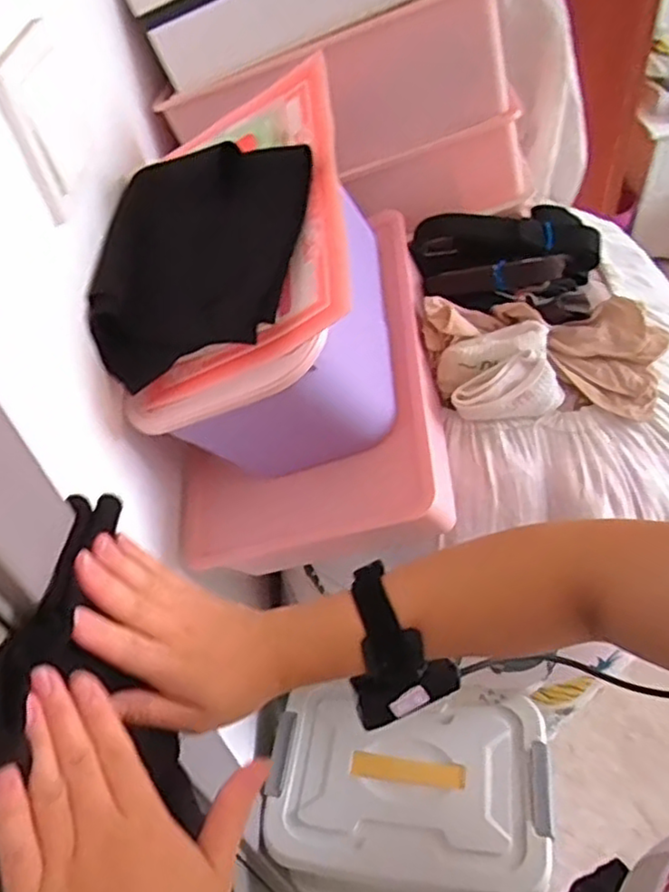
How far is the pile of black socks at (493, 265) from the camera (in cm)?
62.3
